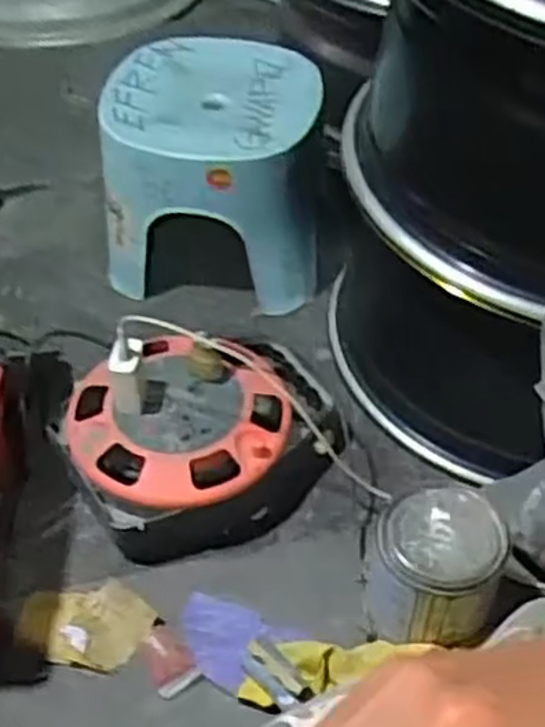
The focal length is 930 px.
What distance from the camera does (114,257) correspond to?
3.592 feet

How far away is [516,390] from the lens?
2.684ft

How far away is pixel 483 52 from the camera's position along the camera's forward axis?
65.4 centimetres

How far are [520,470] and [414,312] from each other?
0.20 meters

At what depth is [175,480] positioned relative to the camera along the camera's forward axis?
811 mm

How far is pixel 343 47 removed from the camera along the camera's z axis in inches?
47.44

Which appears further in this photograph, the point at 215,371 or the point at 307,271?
the point at 307,271

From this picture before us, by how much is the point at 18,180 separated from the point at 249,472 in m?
0.68

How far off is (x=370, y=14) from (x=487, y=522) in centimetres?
69.6

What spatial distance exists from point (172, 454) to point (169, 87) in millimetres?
444

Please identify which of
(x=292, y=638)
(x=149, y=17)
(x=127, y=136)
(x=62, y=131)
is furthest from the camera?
(x=149, y=17)

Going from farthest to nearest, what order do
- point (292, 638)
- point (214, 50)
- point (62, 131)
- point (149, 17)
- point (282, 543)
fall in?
point (149, 17)
point (62, 131)
point (214, 50)
point (282, 543)
point (292, 638)

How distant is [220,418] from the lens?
33.32 inches

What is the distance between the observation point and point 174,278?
1.09 meters

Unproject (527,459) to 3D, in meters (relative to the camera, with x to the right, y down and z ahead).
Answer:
(0.248, 0.093, 0.882)

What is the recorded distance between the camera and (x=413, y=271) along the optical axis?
784 mm

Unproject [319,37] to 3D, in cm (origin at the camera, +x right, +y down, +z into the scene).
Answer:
(6.2, -41.1, 121.4)

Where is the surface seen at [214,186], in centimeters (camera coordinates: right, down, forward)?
(-5.9, -18.0, 97.3)

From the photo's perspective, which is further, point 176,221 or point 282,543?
point 176,221

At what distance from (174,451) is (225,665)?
0.19 metres

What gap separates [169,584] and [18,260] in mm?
514

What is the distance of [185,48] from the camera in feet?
3.57

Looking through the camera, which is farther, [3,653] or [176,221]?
[176,221]
